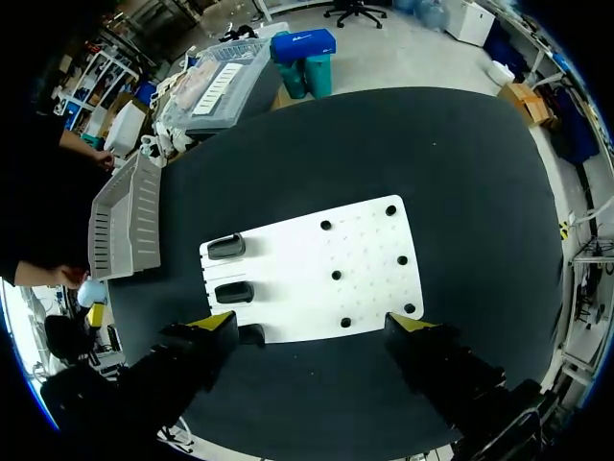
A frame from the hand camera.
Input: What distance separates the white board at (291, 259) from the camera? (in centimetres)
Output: It's roughly 25.2 cm from the lens.
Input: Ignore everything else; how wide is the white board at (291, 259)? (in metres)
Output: Approximately 0.157 m.
